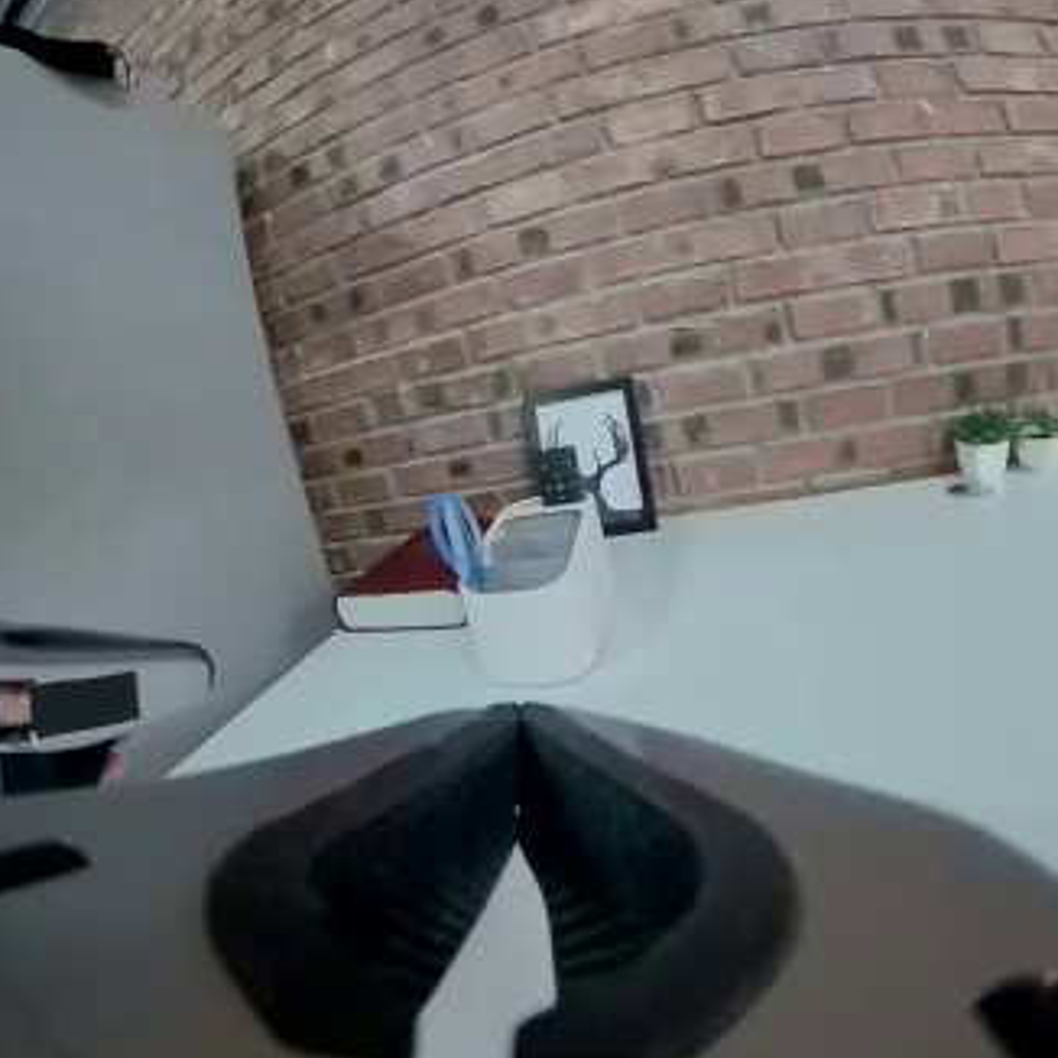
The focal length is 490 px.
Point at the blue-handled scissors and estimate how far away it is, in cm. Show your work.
Location: (452, 527)
Edges: (442, 496), (473, 588)
Size in pixels = √((473 - 442)² + (588 - 496)²) = 97 px
Real size ≈ 7.8 cm
Distance = focal length × real size / size in pixels = 490 × 7.8 / 97 = 39.4 cm
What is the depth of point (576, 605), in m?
0.36
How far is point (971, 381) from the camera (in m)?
0.52
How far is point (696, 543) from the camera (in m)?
0.56
